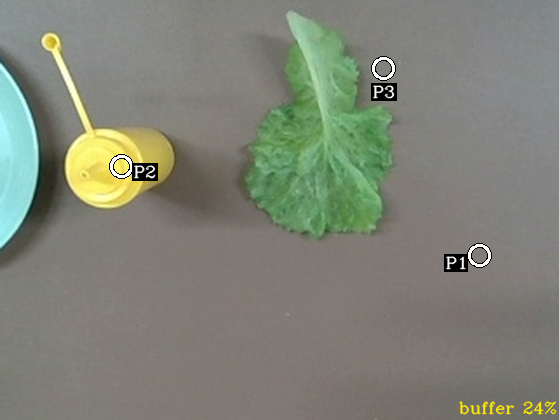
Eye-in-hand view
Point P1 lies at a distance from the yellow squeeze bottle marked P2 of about 31.1 centimeters.
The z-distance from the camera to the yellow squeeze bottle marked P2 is 39.9 centimeters.
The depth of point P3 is 54.2 centimeters.
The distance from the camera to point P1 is 55.9 centimeters.
